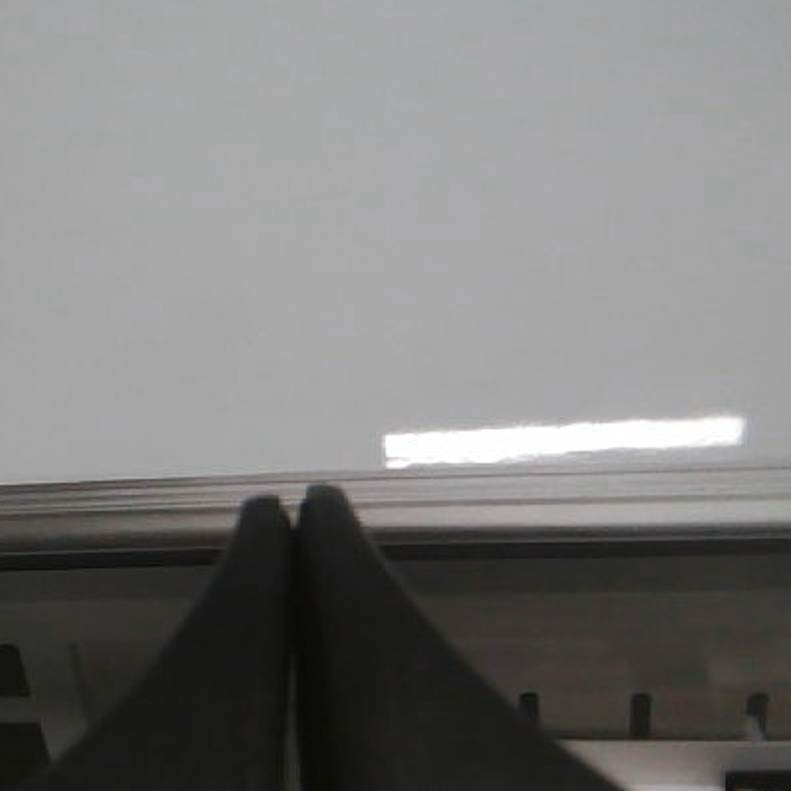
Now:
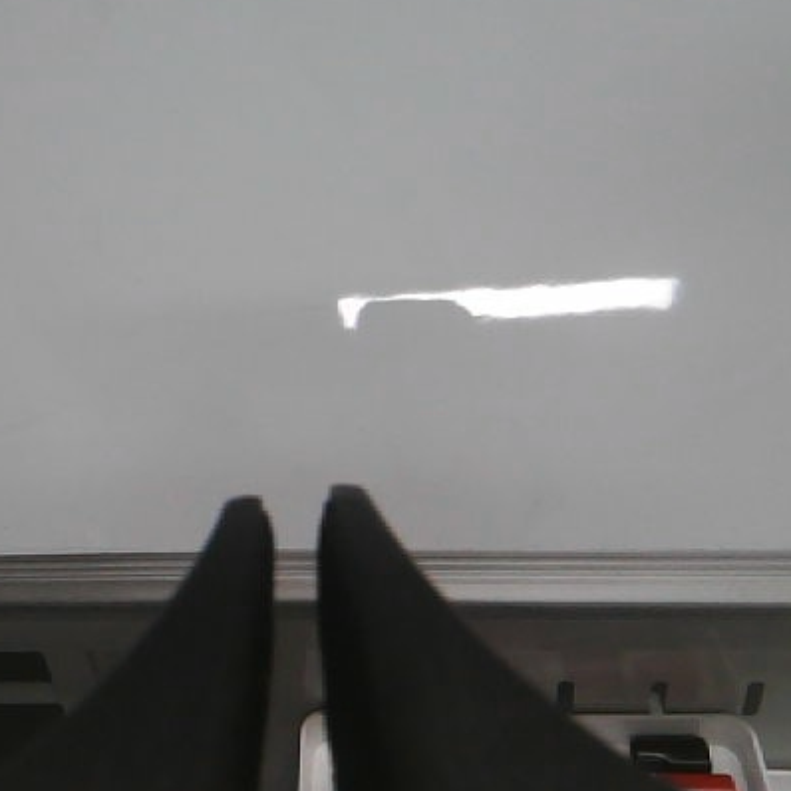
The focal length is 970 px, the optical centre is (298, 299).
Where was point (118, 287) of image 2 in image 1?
[114, 181]
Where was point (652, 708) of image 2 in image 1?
[750, 733]
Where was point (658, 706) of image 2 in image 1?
[758, 731]
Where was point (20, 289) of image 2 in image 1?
[9, 187]
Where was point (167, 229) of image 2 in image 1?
[171, 118]
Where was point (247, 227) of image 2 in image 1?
[257, 112]
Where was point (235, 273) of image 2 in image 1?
[243, 162]
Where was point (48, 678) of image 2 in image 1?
[25, 689]
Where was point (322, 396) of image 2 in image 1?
[340, 294]
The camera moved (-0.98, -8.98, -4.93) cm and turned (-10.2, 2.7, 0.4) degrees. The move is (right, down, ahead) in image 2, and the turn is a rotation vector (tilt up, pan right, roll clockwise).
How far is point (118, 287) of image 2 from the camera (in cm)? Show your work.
Same point in image 1: (114, 181)
Lens distortion: small
Corrected for the turn = (114, 181) rotated by (10.2, -2.7, -0.4) degrees = (56, -1)
Disparity in y = -1 - 287 = -288 px
Pixels from centre = -1 - 299 = -300 px
Depth = (focal length · move down - pixels from centre · move ahead) / disparity = (970 · (-8.98) - (-300) · (-4.93)) / (-288) = (-8710.6 - 1479) / (-288) = -10189.6 / (-288) = 35.4 cm
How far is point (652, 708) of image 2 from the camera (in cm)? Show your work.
Same point in image 1: (750, 733)
Lens distortion: small
Corrected for the turn = (750, 733) rotated by (10.2, -2.7, -0.4) degrees = (673, 530)
Disparity in y = 530 - 708 = -178 px
Pixels from centre = 530 - 299 = 231 px
Depth = (focal length · move down - pixels from centre · move ahead) / disparity = (970 · (-8.98) - 231 · (-4.93)) / (-178) = (-8710.6 - (-1138.83)) / (-178) = -7571.77 / (-178) = 42.5 cm
